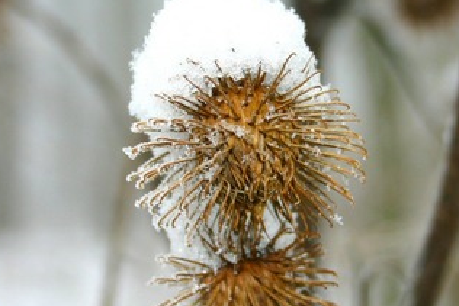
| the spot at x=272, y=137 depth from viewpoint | 5.8 inches. |
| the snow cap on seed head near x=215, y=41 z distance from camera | 5.8 inches. |
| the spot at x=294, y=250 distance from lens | 6.2 inches. |
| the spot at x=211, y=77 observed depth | 5.8 inches. |
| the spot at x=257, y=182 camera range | 5.8 inches. |
